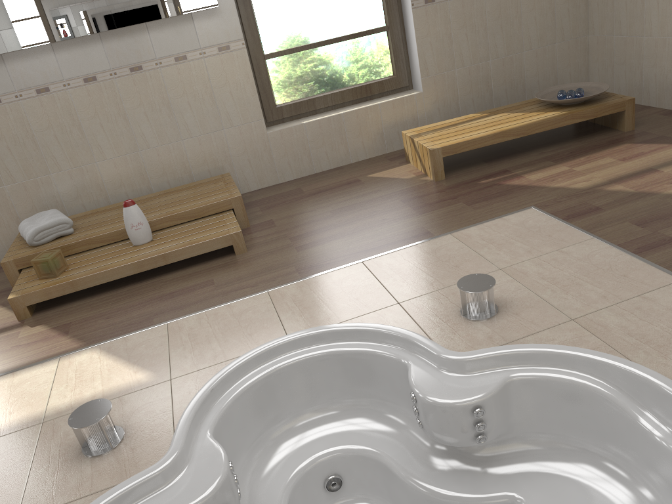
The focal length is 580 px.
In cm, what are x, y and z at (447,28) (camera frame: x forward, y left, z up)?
(442, -85, 170)

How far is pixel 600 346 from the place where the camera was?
2008 mm

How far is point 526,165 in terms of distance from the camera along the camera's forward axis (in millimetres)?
3758

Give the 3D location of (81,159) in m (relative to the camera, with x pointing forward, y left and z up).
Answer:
(4.00, 1.75, 0.63)

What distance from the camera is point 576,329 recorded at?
2.12 m

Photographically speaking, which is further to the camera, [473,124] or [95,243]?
[473,124]

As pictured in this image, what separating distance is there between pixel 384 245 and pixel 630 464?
1.55 meters

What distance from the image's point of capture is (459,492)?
6.75 ft

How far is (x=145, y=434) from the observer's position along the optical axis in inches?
81.1

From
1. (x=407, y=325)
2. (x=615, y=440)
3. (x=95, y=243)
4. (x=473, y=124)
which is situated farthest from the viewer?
(x=473, y=124)

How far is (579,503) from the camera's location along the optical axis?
1.93 meters

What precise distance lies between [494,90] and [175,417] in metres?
3.73

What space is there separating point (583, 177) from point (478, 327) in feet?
5.32

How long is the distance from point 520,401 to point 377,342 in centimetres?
59

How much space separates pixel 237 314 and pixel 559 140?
266cm

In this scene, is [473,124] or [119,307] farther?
[473,124]

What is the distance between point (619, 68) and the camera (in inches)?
180

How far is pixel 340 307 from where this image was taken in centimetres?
260

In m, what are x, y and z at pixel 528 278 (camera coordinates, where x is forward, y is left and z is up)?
(2.50, -0.83, -0.11)

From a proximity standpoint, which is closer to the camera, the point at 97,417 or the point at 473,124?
the point at 97,417

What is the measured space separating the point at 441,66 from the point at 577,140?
1.18 m

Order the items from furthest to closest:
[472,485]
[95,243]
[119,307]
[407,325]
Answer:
[95,243], [119,307], [407,325], [472,485]

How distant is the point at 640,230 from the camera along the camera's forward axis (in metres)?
2.70
